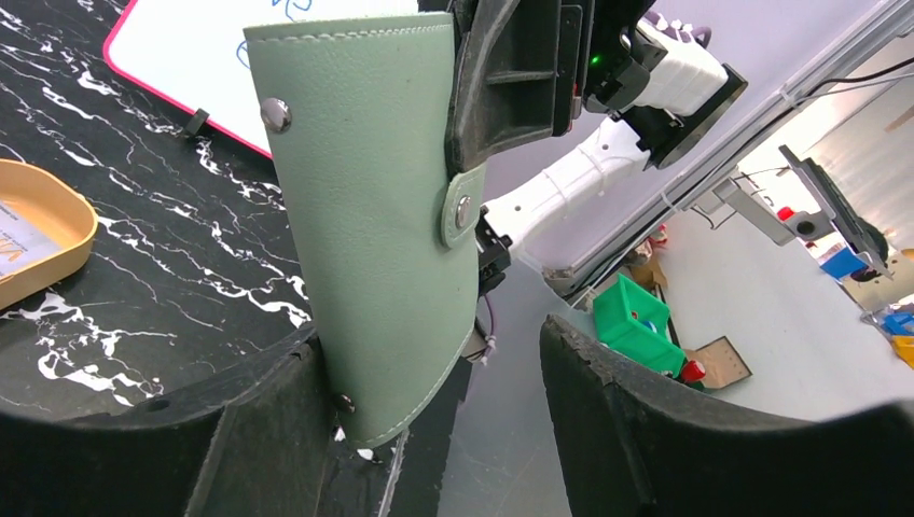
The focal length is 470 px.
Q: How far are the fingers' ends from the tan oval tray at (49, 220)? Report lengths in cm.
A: 41.2 centimetres
